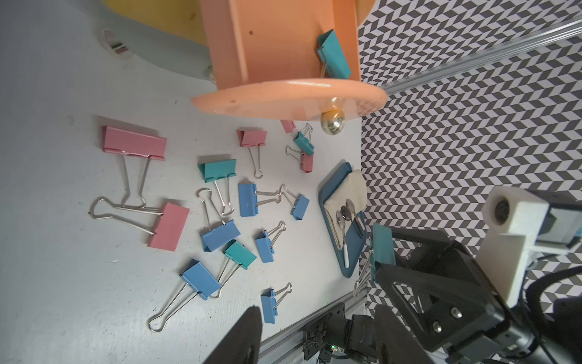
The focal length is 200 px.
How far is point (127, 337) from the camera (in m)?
0.223
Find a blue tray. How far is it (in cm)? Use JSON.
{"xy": [354, 241], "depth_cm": 73.2}
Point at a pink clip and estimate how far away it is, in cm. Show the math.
Location: (122, 142)
Opposite edges: (131, 155), (135, 132)
Size in pixels = √((135 - 131)² + (155 - 132)²) = 23 px
Physical size ≈ 2.4 cm
Distance from the camera = focal length · physical size / size in pixels = 200 · 2.4 / 23 = 20.9 cm
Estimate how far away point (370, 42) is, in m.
0.637
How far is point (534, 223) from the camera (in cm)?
14.6
